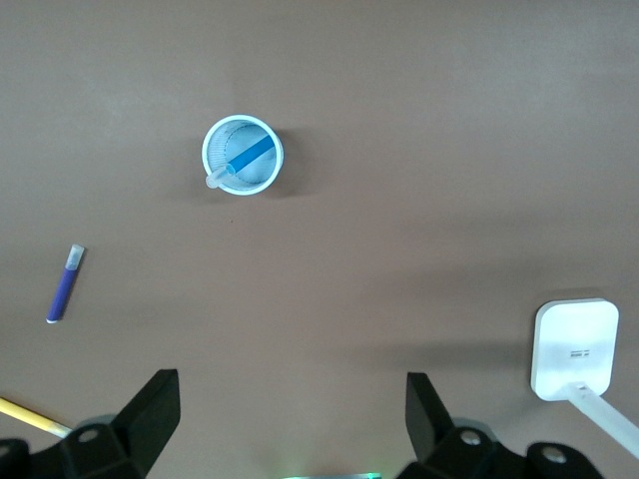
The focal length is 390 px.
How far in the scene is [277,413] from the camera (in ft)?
2.07

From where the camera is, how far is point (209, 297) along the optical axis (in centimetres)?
58.4

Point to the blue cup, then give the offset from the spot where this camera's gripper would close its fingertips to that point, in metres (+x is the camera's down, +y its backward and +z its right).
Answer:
(278,150), offset (-0.165, -0.284, -0.040)

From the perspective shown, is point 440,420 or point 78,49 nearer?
point 440,420

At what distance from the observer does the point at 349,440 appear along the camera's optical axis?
0.65m

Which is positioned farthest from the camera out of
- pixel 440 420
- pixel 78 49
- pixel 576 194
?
pixel 576 194

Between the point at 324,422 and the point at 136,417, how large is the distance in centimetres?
58.0

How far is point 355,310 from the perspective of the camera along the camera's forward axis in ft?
1.94

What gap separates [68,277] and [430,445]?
1.991ft

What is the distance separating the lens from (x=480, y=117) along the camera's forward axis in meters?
0.52

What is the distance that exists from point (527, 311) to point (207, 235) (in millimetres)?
499

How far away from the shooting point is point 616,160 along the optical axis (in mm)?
539

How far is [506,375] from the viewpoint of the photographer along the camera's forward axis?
2.029 ft

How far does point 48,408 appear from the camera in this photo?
628 mm

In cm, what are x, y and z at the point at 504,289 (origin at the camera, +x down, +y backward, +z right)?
(7.4, -58.4, 27.7)

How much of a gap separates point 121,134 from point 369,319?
0.45 metres

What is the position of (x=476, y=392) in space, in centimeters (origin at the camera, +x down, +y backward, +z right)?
(24.7, -62.5, 25.2)

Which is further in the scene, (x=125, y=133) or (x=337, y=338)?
(x=337, y=338)
